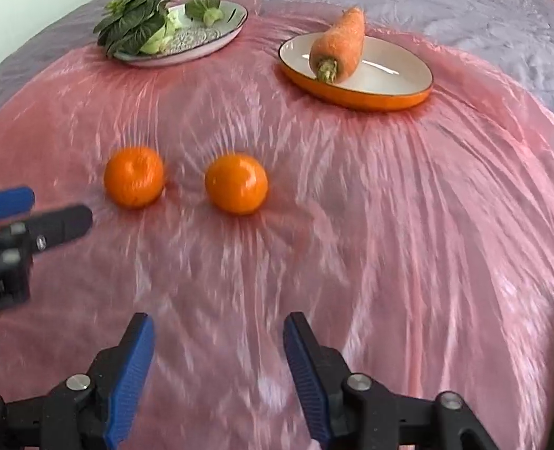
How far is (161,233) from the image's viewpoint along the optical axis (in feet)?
0.675

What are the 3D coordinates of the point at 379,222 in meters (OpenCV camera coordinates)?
(0.065, -0.002, 0.199)

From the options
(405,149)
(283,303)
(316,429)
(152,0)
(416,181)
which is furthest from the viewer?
(152,0)

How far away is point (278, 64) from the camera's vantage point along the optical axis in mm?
327

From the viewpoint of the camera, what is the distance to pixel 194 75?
307 mm

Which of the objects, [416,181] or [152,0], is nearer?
[416,181]

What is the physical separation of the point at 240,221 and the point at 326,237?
5.5cm

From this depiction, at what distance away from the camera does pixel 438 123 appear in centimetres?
27.1

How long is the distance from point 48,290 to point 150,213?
0.298 ft

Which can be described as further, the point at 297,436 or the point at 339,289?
the point at 339,289

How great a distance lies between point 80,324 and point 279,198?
14.9 cm

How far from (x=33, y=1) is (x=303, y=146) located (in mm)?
1076

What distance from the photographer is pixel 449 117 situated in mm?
279

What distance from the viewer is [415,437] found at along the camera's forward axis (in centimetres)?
6.9

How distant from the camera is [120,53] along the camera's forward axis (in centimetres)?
33.1

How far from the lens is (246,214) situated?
8.25 inches

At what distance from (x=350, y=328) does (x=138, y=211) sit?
0.161 meters

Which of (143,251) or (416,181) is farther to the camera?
(416,181)

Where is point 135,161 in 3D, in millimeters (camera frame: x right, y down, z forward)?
(-96, -45, 206)

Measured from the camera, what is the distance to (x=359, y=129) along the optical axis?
0.256 meters

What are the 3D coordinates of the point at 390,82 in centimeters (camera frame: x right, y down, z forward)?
(12.3, -14.6, 30.1)

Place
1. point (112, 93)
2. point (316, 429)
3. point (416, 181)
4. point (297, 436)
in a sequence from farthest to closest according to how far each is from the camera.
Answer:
point (112, 93), point (416, 181), point (297, 436), point (316, 429)

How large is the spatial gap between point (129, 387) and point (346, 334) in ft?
0.382
